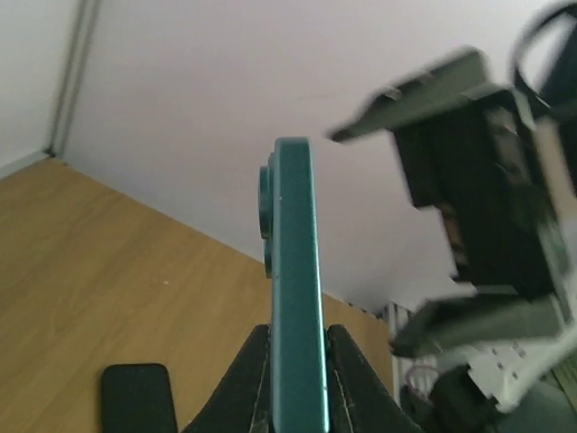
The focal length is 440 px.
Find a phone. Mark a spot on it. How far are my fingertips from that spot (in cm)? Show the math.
Where the fingertips would meet: pixel (302, 351), depth ≈ 9.5 cm
Phone: pixel (140, 429), depth ≈ 45.4 cm
Ahead = object depth − fingertip depth = 45.4 − 9.5 = 35.9 cm
Right of the fingertips ≈ -16.7 cm
Down from the fingertips ≈ 21.2 cm
Total distance = √(ahead² + right² + down²) = √(35.9² + (-16.7)² + 21.2²) = 44.9 cm
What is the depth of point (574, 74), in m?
0.243
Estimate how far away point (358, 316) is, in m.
0.807
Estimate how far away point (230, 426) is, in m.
0.055
